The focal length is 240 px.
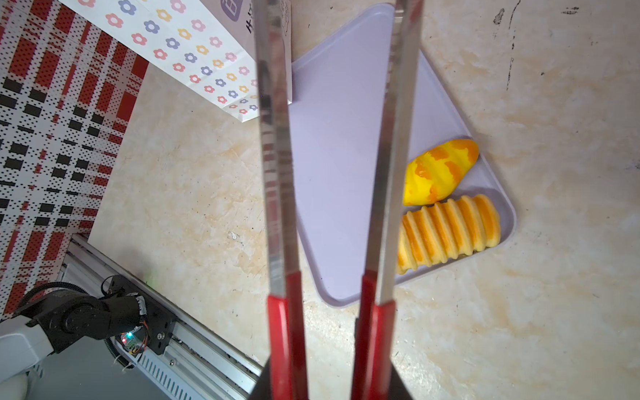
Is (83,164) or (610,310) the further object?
(83,164)

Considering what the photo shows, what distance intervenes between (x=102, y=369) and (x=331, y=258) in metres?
0.550

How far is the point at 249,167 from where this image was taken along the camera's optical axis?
0.450 m

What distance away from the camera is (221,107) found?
407 millimetres

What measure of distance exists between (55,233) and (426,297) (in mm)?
832

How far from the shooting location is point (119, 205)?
58.2 centimetres

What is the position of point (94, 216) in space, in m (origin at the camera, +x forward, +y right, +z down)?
(0.667, -0.599, 0.040)

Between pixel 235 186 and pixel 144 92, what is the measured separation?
38.5 centimetres

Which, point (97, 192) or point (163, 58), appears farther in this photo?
point (97, 192)

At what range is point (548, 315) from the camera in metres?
0.258

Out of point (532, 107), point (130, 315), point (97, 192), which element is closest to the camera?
point (532, 107)

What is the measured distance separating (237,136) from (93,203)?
0.491 metres

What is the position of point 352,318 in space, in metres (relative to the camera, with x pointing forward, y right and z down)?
(0.339, 0.046, 0.156)

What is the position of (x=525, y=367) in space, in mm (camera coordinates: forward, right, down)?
(259, 226, 173)

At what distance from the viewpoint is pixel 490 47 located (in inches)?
12.70

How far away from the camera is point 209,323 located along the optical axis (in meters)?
0.433

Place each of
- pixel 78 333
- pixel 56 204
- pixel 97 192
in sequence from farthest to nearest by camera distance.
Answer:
pixel 97 192 > pixel 56 204 > pixel 78 333

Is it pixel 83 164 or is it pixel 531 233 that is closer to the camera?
pixel 531 233

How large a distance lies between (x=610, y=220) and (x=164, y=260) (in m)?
0.678

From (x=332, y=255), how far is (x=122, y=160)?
0.576m

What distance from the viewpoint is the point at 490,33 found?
32.5 centimetres

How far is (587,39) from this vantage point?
282 millimetres

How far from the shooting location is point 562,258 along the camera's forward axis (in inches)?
10.28
